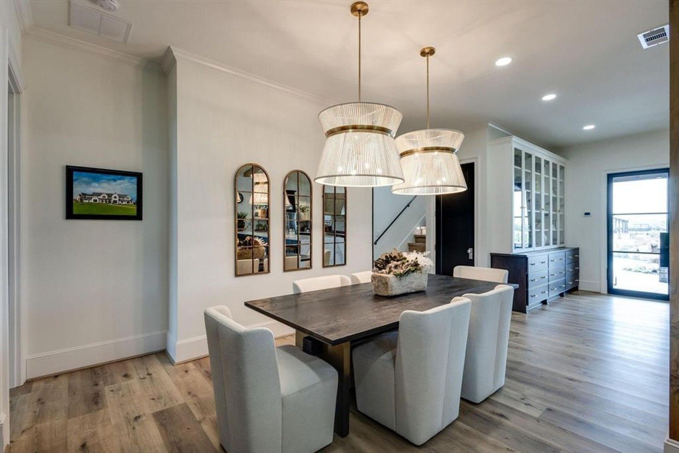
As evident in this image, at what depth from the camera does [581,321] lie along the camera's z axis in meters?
4.40

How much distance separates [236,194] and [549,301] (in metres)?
5.18

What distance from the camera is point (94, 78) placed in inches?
118

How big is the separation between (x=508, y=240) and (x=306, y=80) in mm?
3613

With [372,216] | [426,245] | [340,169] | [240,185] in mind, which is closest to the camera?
[340,169]

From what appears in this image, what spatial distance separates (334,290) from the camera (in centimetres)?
274

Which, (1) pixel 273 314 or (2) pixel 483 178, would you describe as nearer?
(1) pixel 273 314

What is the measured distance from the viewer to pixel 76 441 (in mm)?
2008

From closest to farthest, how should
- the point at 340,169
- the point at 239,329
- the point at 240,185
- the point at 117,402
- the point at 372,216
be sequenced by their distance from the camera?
the point at 239,329 < the point at 340,169 < the point at 117,402 < the point at 240,185 < the point at 372,216

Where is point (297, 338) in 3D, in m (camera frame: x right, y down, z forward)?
(-0.33, 0.88, 2.64)

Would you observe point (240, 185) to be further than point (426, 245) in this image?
No

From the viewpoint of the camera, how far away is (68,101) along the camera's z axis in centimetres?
288

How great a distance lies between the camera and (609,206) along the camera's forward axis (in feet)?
20.1

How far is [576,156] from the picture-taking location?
21.3 ft

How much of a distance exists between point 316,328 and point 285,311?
39 cm

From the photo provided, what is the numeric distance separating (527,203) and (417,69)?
3.15 metres

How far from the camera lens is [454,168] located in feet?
8.58

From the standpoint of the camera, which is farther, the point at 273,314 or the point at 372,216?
the point at 372,216

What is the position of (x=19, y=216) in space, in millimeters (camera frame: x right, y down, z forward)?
(-2470, -79, 2596)

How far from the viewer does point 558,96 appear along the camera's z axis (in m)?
4.04

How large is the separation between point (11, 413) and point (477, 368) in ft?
10.5

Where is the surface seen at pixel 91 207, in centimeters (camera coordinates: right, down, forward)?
(-219, -17, 297)

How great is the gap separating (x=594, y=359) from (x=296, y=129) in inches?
152
